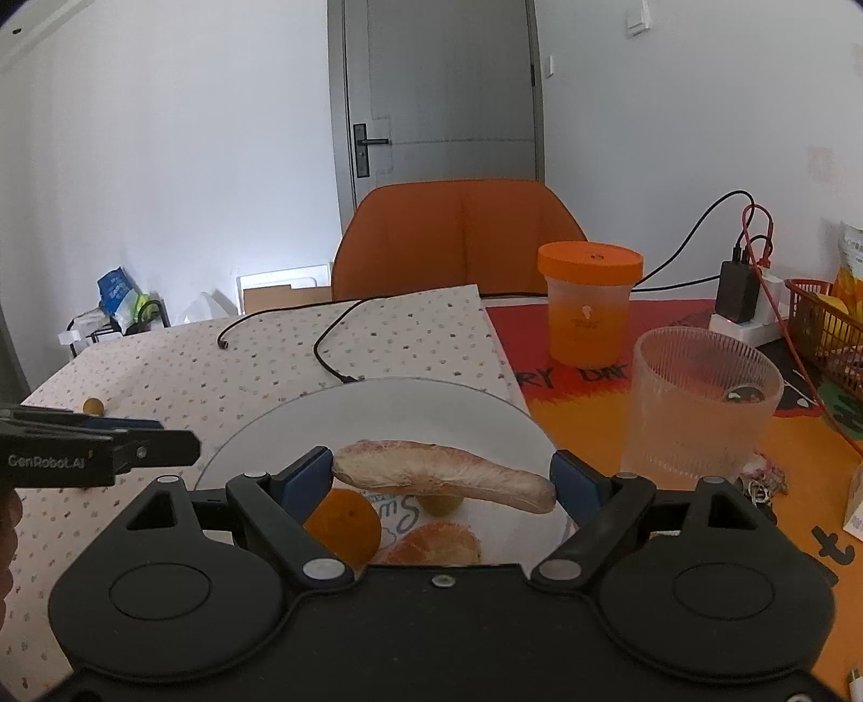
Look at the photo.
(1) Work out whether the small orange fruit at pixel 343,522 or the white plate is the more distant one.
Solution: The white plate, I'd say.
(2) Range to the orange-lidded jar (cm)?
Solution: It's 31.7 cm away.
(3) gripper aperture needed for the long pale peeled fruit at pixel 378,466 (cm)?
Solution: Around 1.5 cm across.
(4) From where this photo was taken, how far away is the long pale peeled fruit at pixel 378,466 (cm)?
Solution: It's roughly 11.7 cm from the lens.
